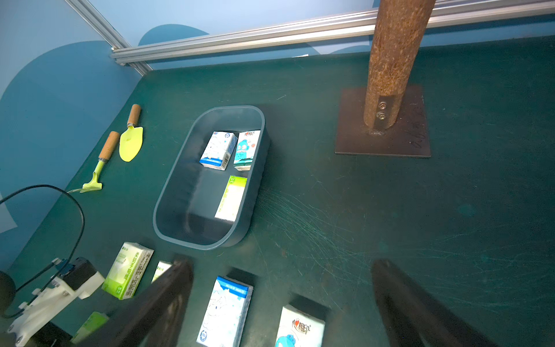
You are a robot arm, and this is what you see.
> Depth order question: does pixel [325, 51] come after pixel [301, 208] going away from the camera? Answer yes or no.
Yes.
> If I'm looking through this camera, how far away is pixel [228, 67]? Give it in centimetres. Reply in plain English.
59 centimeters.
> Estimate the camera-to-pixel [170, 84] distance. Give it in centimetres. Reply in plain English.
Depth: 64 centimeters.
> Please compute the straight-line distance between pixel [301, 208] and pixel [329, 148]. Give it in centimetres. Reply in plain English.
Around 12 centimeters.
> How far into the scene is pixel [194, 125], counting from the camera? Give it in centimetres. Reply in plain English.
Estimated at 40 centimeters.
